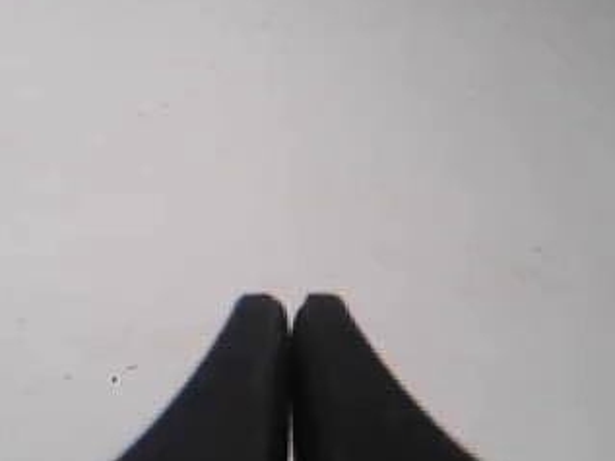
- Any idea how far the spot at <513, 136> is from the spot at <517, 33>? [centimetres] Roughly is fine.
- It comes to 11 cm.
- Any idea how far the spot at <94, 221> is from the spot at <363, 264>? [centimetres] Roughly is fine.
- It comes to 12 cm.
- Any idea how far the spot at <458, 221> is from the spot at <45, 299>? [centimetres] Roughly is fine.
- It comes to 18 cm.
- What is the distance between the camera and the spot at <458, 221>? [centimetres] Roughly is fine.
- That's 43 cm.
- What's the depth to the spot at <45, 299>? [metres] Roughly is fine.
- Looks like 0.39 m.
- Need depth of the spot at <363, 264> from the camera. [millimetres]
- Estimated at 405 mm.
